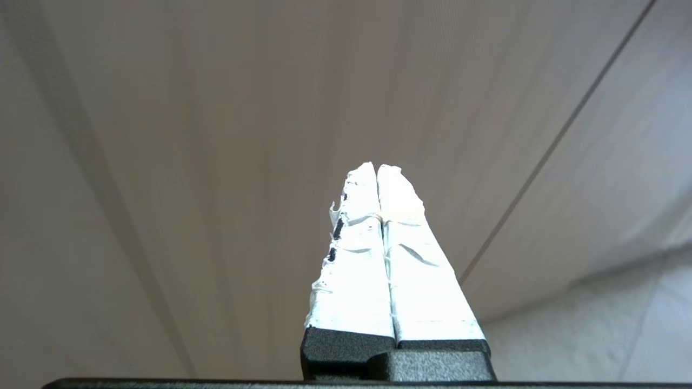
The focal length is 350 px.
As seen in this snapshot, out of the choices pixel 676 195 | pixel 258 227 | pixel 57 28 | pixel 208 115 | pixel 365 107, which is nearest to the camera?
pixel 57 28

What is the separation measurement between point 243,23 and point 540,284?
2.666 feet

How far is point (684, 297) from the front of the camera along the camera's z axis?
102.9cm

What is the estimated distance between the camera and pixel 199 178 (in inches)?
9.98

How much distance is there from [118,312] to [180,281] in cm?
6.7

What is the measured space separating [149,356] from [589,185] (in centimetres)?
62.1

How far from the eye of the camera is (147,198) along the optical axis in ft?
0.82

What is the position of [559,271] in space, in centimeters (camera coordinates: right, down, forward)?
(45.9, 15.8, 74.5)

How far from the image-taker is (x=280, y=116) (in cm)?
24.1

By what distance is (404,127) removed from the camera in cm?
28.7

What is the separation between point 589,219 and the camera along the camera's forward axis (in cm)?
58.6

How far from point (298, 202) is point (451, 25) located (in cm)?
18.1

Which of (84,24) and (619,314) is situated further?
(619,314)

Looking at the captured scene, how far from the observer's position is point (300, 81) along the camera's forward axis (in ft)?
0.74

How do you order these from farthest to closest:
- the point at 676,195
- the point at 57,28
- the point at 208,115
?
the point at 676,195 > the point at 208,115 > the point at 57,28

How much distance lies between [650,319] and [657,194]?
569mm

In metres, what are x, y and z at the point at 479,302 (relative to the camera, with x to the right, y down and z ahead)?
(0.279, 0.218, 0.727)

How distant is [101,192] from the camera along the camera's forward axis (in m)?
0.23

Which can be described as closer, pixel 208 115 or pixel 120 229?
pixel 208 115

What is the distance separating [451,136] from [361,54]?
12.7 cm

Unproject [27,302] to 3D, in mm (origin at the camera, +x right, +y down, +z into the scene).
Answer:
(-256, 85, 281)

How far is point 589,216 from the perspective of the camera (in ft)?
1.90

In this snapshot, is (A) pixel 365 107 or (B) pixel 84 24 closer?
(B) pixel 84 24
